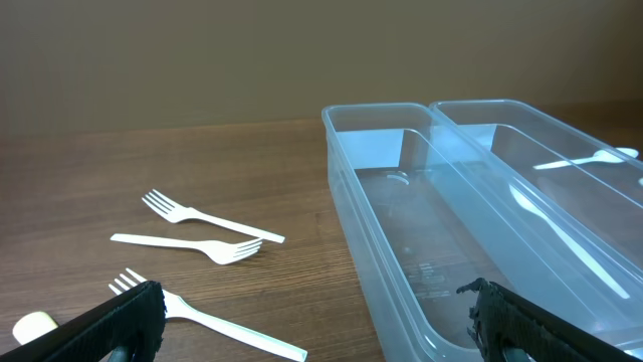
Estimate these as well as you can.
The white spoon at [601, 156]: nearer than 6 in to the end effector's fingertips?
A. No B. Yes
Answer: A
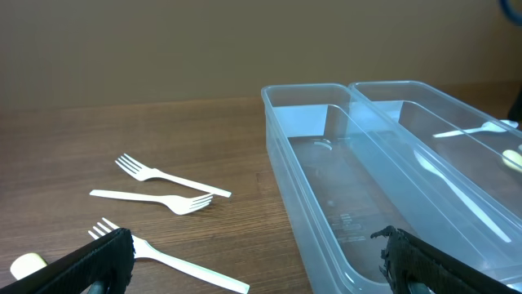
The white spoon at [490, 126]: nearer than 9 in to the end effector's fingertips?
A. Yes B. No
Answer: B
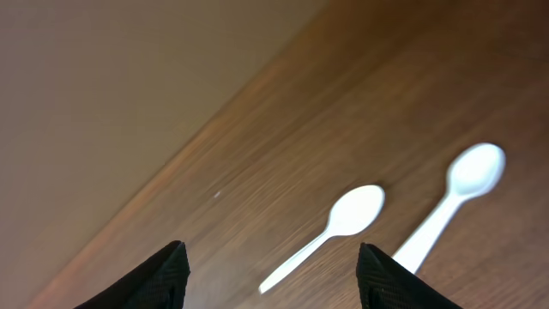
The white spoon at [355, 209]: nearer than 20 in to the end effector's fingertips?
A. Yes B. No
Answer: A
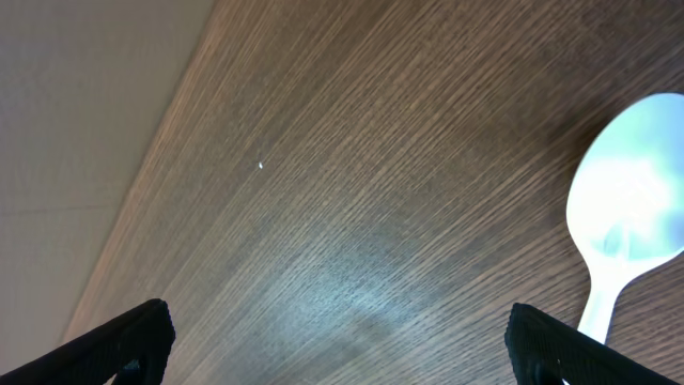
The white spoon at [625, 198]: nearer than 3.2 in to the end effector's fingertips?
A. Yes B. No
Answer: B
